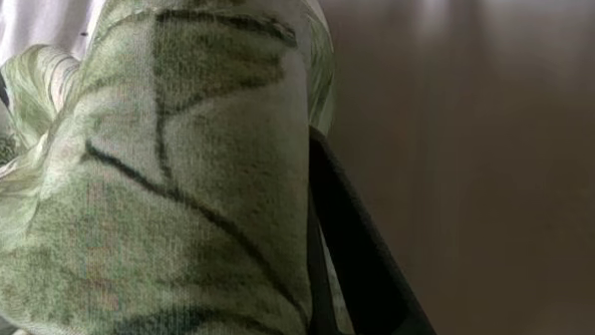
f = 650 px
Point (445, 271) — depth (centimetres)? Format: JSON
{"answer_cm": 27.8}

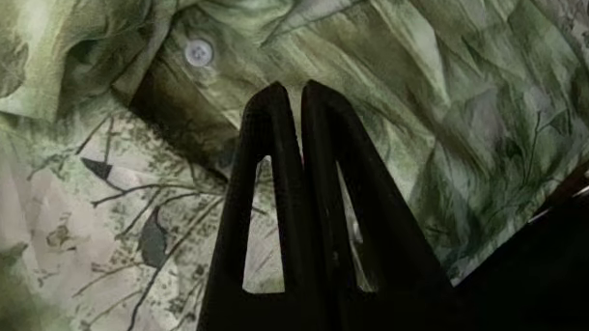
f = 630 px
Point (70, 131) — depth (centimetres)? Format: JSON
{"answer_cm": 24.8}

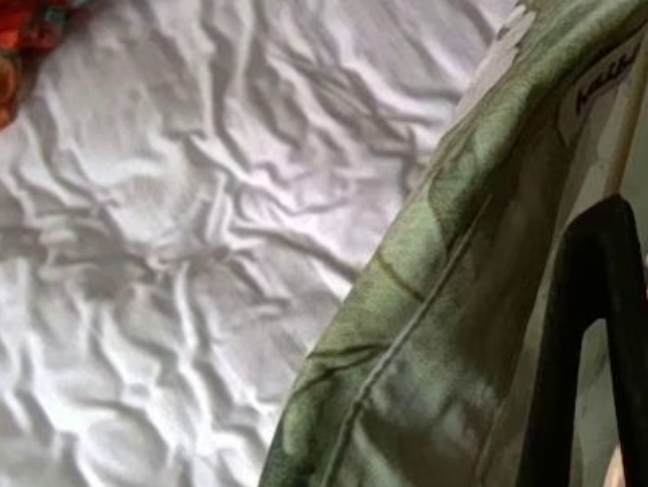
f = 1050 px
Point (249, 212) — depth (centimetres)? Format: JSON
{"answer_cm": 93.5}

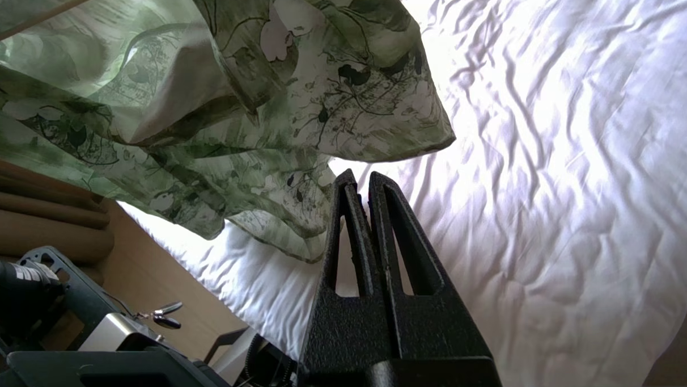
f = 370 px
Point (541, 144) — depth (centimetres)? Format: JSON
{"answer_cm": 67.1}

